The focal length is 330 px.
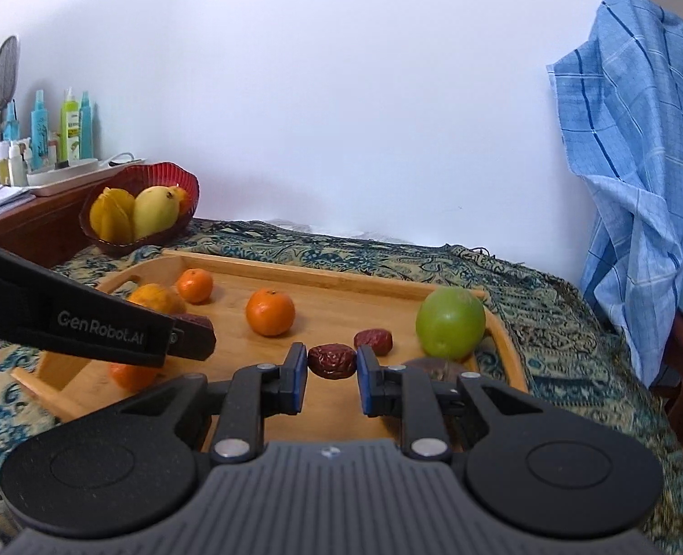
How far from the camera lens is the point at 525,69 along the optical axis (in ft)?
1.55

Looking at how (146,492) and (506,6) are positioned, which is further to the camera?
(506,6)

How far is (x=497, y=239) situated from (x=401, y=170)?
23.4cm

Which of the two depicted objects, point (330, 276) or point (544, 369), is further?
point (330, 276)

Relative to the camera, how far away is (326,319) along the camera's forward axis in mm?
311

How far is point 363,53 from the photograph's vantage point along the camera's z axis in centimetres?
52.0

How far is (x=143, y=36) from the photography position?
0.54m

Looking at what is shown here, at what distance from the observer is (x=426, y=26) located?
1.562 feet

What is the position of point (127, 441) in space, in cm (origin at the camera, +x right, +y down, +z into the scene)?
(-4.2, 3.3, 5.2)

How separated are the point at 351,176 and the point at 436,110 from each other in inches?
8.06

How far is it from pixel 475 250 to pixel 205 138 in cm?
57.9

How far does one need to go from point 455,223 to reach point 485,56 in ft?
1.09

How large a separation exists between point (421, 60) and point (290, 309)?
51.4cm

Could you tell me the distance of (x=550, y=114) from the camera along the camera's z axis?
49.8 centimetres

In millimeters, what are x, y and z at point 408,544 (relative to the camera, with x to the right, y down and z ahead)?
(10, 37, 35)

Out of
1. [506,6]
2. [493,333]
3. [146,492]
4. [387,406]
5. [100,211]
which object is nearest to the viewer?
[146,492]

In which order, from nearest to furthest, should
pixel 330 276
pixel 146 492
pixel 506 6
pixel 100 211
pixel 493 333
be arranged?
pixel 146 492, pixel 493 333, pixel 330 276, pixel 100 211, pixel 506 6

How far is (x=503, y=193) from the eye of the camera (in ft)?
1.90

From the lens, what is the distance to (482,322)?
24.5 centimetres

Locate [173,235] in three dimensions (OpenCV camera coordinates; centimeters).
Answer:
(-25.9, -6.3, 47.3)

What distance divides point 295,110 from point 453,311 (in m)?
0.51

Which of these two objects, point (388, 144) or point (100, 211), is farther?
point (388, 144)

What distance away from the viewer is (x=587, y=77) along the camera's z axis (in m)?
0.41
